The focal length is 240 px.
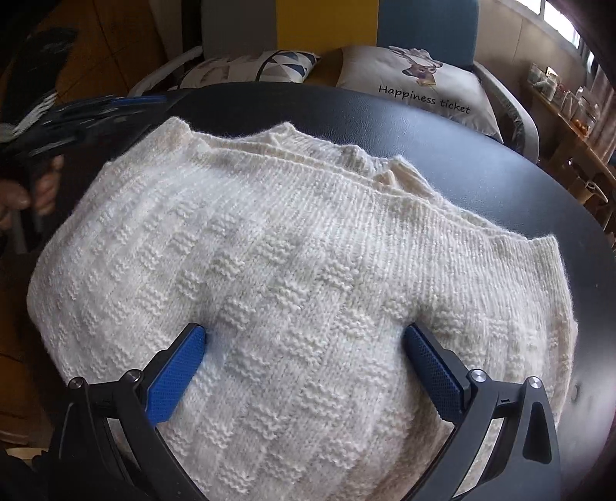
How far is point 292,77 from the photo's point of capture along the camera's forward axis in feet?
1.975

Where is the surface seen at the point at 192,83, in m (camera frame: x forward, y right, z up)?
(0.633, -0.412, 0.641)

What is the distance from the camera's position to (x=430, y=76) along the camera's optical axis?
0.496 m

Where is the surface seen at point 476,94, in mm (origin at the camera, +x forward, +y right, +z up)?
(473, 557, 521)

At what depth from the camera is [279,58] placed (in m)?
0.635

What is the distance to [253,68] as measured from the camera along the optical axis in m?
0.615

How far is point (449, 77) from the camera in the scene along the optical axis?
49.9cm

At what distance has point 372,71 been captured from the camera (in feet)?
1.755

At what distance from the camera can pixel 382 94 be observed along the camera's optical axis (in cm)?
53.0

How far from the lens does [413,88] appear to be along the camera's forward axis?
1.649ft

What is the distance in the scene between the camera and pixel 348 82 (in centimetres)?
56.4
